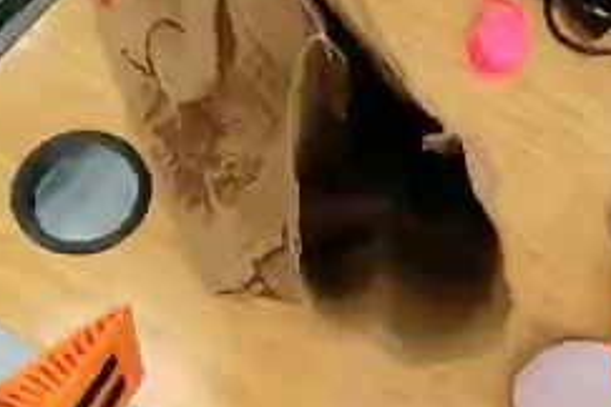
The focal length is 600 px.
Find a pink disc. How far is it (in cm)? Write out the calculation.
Location: (501, 33)
Opposite edges: (468, 35), (531, 35)
Size in the image = 531 - 468 = 63 px
Actual size ≈ 5.5 cm
Depth = focal length * actual size / size in the image = 600 * 5.5 / 63 = 52.4 cm
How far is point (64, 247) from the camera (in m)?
0.42
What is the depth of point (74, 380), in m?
0.14
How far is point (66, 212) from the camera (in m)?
0.43
